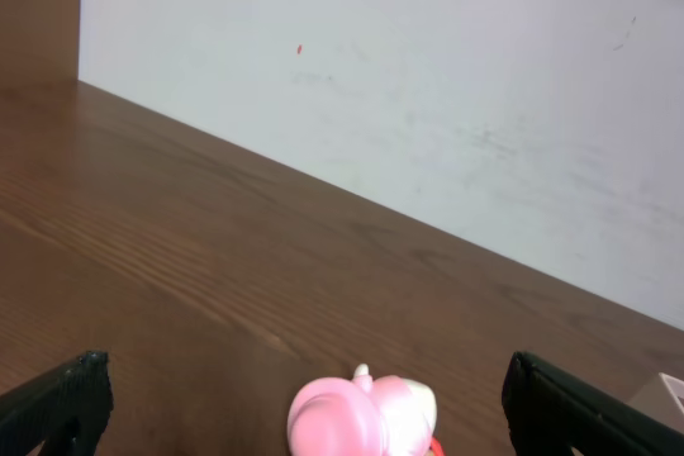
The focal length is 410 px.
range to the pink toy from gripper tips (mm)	148
